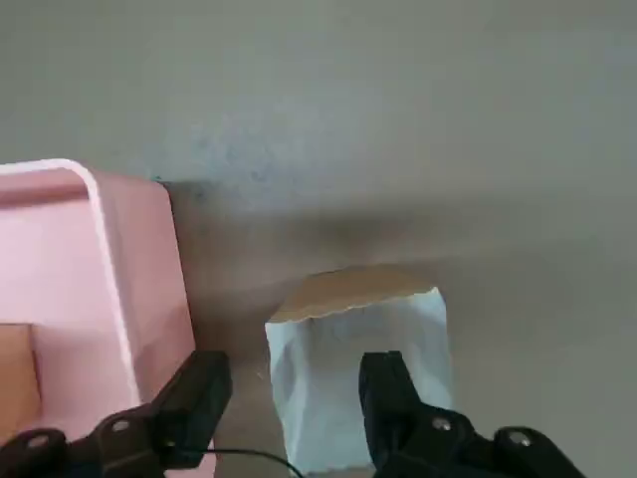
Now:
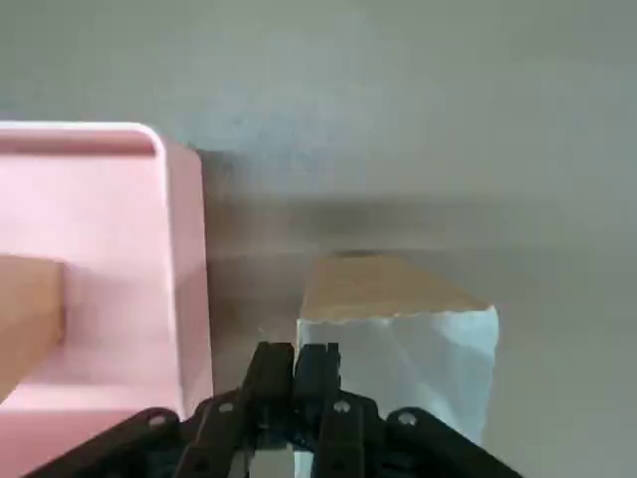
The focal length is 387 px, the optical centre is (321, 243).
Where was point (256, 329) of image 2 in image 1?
[254, 375]
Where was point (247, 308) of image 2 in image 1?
[241, 350]
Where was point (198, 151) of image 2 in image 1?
[164, 184]
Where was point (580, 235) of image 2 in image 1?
[615, 220]
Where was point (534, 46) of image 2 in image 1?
[526, 13]
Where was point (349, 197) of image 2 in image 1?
[339, 211]
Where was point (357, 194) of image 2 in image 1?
[348, 206]
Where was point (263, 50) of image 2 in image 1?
[221, 61]
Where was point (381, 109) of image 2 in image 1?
[362, 107]
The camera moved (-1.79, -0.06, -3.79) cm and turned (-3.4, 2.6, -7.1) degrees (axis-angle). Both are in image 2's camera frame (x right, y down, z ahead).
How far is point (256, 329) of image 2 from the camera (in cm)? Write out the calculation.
Match in image 1: (254, 375)
Lens distortion: small
Without the rotation = (254, 375) rotated by (3.4, -2.6, 7.1) degrees = (223, 341)
Shift in x = 223 - 256 = -33 px
Pixels from centre = 223 - 321 = -98 px
Depth = (focal length * move right - pixels from centre * move ahead) / shift = (387 * (-1.79) - (-98) * (-3.79)) / (-33) = (-692.73 - 371.42) / (-33) = -1064.15 / (-33) = 32.2 cm
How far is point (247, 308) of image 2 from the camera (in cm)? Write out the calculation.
Match in image 1: (241, 350)
Lens distortion: small
Without the rotation = (241, 350) rotated by (3.4, -2.6, 7.1) degrees = (213, 315)
Shift in x = 213 - 247 = -34 px
Pixels from centre = 213 - 321 = -108 px
Depth = (focal length * move right - pixels from centre * move ahead) / shift = (387 * (-1.79) - (-108) * (-3.79)) / (-34) = (-692.73 - 409.32) / (-34) = -1102.05 / (-34) = 32.4 cm
